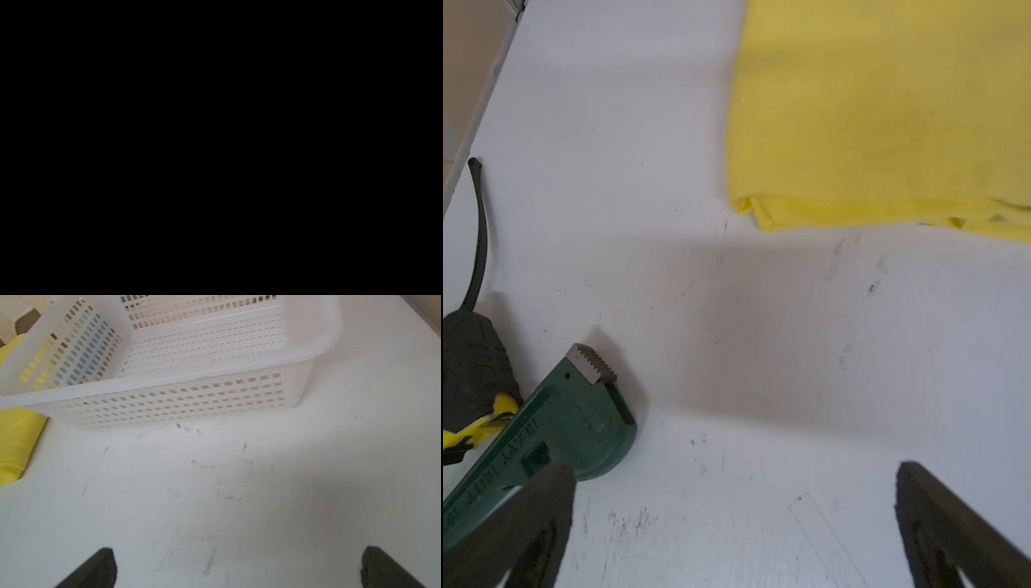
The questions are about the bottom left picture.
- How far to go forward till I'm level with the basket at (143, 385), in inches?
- 5.7 inches
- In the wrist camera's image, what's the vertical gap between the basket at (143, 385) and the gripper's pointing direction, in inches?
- up by 0.7 inches
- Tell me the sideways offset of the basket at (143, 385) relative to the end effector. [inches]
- left by 3.2 inches
